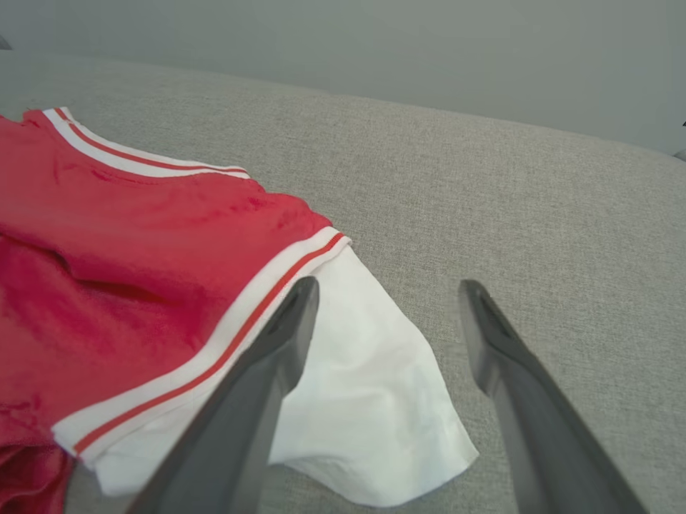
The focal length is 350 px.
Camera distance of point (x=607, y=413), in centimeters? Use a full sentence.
The z-distance from the camera to point (x=607, y=413) is 15.5 cm.
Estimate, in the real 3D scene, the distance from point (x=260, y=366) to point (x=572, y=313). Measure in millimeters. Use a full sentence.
Measured point to point, point (x=260, y=366) and point (x=572, y=313) are 181 mm apart.
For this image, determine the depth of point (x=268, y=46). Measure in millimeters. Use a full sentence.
Point (x=268, y=46) has a depth from the camera of 518 mm.
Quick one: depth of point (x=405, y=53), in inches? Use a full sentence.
From the viewpoint of this photo, point (x=405, y=53) is 18.7 in away.
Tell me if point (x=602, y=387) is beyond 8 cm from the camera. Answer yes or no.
yes
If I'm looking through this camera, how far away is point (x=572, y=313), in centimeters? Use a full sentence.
Point (x=572, y=313) has a depth from the camera of 18.4 cm.
